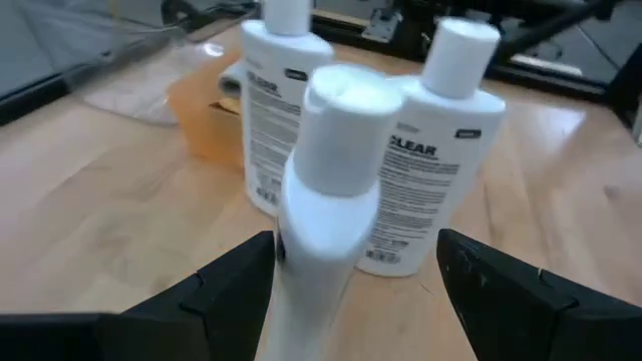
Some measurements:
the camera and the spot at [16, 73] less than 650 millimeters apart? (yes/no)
Yes
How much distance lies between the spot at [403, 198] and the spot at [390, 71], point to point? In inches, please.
Approximately 15.6 inches.
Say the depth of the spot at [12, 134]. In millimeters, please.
I'd estimate 320 millimeters.
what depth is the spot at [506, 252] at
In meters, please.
Roughly 0.287 meters from the viewpoint.
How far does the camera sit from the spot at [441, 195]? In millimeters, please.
The camera is 193 millimeters from the spot at [441, 195].
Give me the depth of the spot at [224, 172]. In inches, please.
12.5 inches or so.
